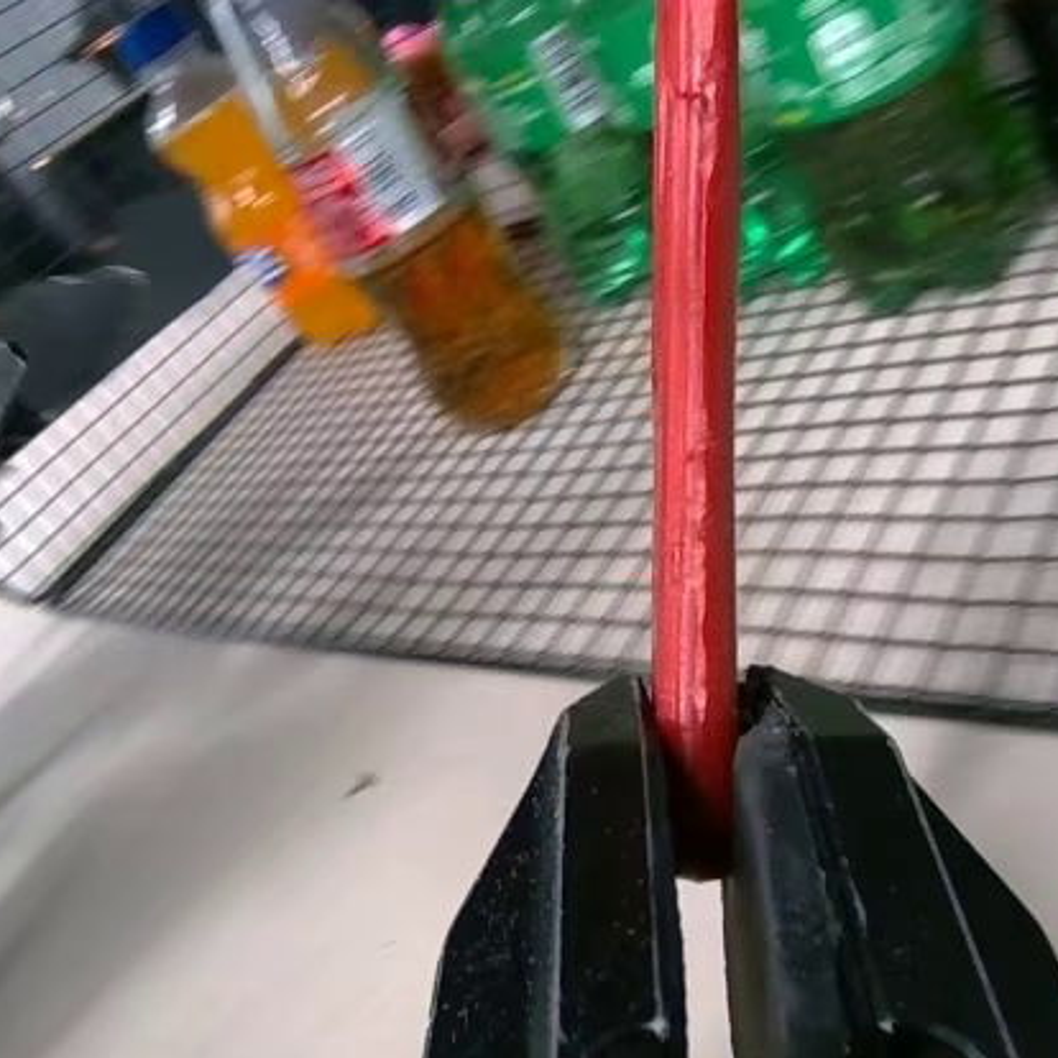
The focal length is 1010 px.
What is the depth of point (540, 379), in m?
0.361
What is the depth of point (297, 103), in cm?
30.7
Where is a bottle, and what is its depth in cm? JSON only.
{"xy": [399, 223], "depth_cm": 32.3}
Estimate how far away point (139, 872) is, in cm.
29.1
